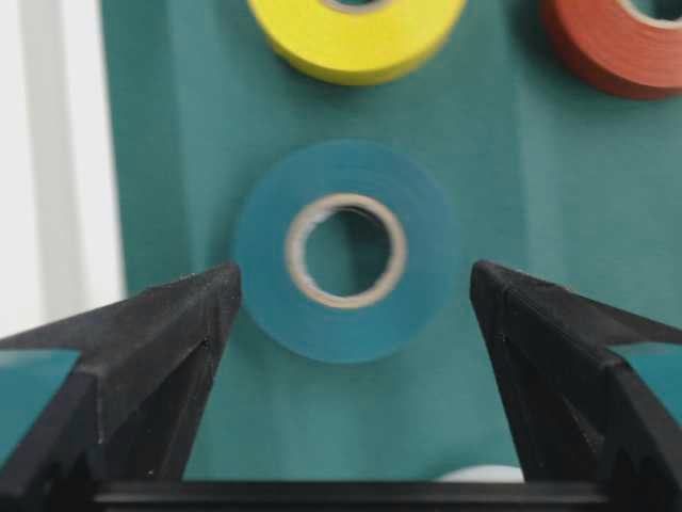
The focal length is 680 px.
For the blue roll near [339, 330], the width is 6.8 cm.
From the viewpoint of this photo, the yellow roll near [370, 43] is 21.6 cm away.
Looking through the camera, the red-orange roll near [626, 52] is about 21.4 cm away.
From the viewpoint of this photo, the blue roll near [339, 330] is 21.5 cm away.
